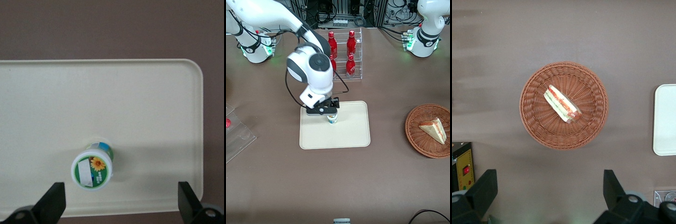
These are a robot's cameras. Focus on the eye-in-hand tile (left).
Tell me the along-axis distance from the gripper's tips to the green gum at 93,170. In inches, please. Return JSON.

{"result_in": 3.9}

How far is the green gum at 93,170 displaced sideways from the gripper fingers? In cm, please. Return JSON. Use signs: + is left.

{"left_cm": 4.6}

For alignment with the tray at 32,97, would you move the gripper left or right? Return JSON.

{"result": "left"}

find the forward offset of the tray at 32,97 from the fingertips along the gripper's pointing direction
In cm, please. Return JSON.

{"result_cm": 17.8}

